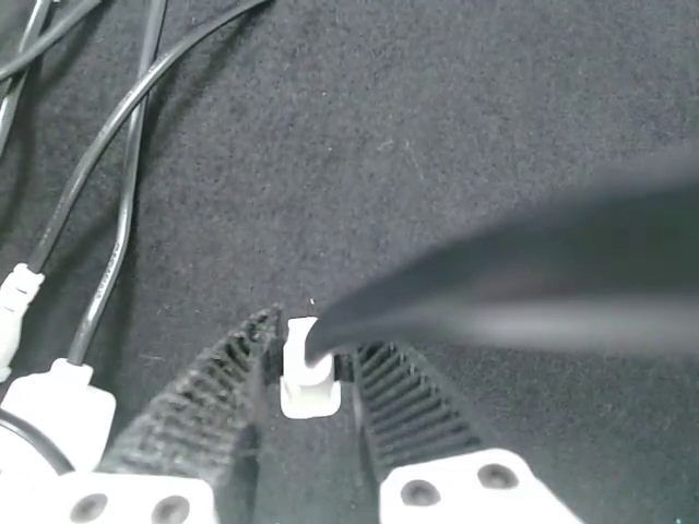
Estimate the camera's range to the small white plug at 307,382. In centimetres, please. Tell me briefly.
The camera is separated from the small white plug at 307,382 by 11.9 centimetres.
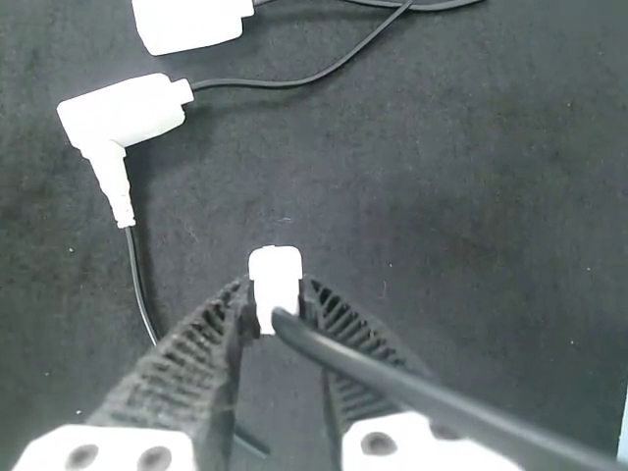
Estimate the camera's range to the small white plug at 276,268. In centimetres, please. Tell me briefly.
The camera is separated from the small white plug at 276,268 by 12.6 centimetres.
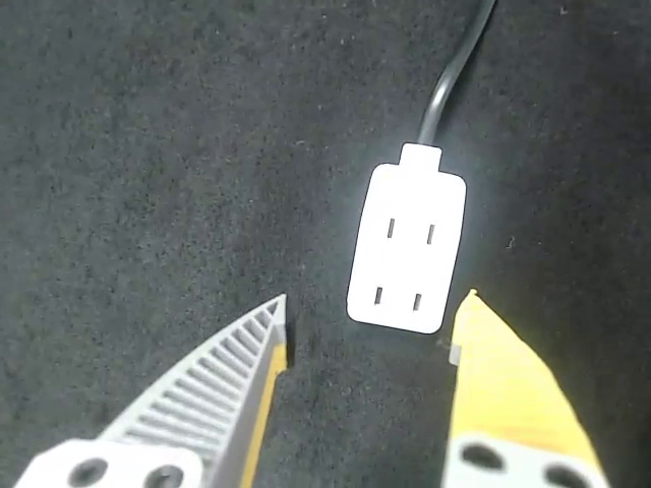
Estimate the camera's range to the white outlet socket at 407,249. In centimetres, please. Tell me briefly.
The camera is separated from the white outlet socket at 407,249 by 13.6 centimetres.
